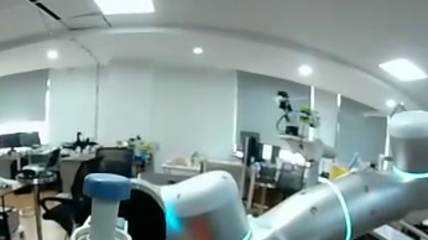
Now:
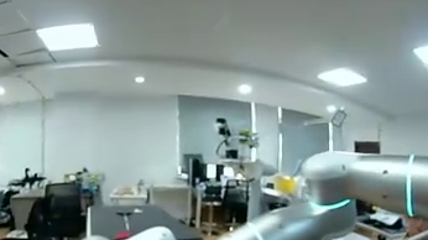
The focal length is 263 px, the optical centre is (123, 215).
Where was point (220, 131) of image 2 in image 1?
[281, 105]
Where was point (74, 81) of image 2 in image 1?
[131, 47]
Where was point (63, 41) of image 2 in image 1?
[119, 5]
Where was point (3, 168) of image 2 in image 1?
[54, 132]
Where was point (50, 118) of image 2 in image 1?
[104, 84]
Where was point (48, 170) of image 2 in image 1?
[101, 136]
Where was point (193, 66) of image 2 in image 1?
[253, 40]
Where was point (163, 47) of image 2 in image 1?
[223, 18]
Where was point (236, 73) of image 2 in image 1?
[297, 52]
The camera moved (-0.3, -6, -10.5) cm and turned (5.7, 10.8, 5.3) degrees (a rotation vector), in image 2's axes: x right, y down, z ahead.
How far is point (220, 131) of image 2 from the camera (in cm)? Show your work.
Same point in image 1: (281, 105)
Lens distortion: too large to triangulate
Depth by eye ≈ 186.2 cm
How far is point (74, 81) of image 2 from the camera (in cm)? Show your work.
Same point in image 1: (131, 47)
Lens distortion: too large to triangulate
Depth by eye ≈ 374.6 cm
